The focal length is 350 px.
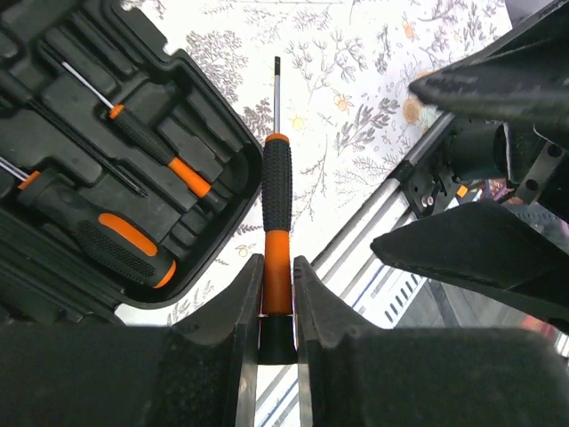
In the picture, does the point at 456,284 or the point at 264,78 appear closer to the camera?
the point at 456,284

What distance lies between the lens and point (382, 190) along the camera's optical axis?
1.232 feet

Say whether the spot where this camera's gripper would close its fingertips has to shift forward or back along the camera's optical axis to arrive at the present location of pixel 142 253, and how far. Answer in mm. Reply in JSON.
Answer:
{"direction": "forward", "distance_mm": 62}

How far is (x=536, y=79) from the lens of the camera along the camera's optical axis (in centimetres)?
9.3

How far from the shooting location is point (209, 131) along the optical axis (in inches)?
9.61

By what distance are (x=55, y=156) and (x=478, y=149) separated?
0.39 meters

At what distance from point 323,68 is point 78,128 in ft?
0.72

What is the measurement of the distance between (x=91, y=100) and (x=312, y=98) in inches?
7.36

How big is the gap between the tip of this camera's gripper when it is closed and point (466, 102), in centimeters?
9.2

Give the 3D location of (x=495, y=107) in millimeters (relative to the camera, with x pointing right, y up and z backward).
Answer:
(55, 29, -90)

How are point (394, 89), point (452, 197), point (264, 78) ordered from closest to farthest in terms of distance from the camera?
point (264, 78), point (394, 89), point (452, 197)

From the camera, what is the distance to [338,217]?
34.2cm

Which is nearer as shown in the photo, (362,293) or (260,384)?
(260,384)

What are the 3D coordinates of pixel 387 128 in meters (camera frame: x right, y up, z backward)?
(0.109, 0.098, -0.374)

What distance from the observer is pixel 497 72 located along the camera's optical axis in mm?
97

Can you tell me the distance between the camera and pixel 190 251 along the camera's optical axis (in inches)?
9.87

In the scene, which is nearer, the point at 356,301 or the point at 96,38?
the point at 96,38

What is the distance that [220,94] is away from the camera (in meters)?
0.24

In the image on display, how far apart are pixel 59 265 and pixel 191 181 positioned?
0.306 feet

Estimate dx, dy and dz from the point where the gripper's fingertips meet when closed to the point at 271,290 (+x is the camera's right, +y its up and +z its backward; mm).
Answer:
(-2, -7, 25)

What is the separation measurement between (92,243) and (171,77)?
0.394 ft

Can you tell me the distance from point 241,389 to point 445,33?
49.2 cm

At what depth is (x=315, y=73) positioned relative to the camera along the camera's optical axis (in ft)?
1.05

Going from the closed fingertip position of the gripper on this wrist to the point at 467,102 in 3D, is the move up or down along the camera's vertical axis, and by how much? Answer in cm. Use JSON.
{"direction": "up", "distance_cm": 5.0}

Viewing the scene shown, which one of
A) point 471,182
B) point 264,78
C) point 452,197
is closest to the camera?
point 264,78

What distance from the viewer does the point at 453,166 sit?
0.41 m

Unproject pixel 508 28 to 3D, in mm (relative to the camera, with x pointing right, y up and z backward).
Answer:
(331, 283, -507)
